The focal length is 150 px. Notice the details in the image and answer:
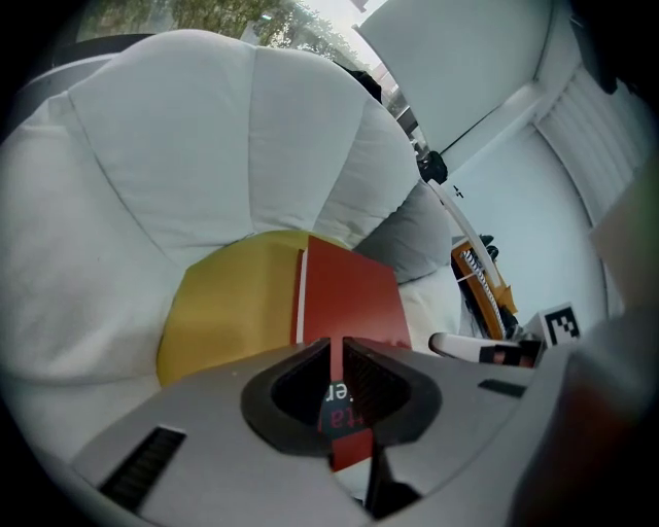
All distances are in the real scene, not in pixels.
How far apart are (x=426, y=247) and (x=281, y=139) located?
1.249 ft

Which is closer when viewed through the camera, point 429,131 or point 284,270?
point 284,270

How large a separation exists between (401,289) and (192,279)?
0.41 meters

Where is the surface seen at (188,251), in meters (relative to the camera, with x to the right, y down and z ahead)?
(-0.175, -0.010, 0.148)

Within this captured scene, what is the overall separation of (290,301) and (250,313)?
5.1 cm

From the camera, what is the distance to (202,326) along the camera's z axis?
0.381 ft

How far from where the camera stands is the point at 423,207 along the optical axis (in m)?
0.35

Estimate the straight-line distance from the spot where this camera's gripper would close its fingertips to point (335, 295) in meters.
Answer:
0.06

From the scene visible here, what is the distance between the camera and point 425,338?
11.17 inches

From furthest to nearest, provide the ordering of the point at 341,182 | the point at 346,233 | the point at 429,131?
the point at 429,131 → the point at 346,233 → the point at 341,182

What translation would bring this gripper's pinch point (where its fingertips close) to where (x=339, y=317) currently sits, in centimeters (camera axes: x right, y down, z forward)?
(-0.1, 0.9, 5.2)

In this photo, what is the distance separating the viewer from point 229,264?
0.554 feet

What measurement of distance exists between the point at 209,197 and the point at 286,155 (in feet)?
0.42

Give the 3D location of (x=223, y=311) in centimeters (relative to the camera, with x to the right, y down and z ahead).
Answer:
(-11.2, 5.3, 13.6)

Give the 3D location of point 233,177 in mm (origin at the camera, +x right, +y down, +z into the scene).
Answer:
(-134, -111, 173)

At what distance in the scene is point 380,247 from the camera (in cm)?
36.3

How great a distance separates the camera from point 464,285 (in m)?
1.93

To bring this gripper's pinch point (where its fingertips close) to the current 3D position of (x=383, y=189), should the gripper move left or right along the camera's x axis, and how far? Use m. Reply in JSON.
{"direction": "right", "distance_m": 0.103}

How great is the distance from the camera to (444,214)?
0.38 m

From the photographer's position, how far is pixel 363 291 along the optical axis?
0.629 feet

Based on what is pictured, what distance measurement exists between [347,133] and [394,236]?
9.65 inches

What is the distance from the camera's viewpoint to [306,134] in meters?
0.21

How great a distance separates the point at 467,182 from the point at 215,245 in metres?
3.06

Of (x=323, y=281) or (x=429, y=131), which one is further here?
(x=429, y=131)

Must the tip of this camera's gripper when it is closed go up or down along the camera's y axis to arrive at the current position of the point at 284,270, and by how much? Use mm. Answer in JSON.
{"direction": "up", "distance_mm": 39}

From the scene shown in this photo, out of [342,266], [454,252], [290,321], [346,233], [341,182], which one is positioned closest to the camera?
[290,321]
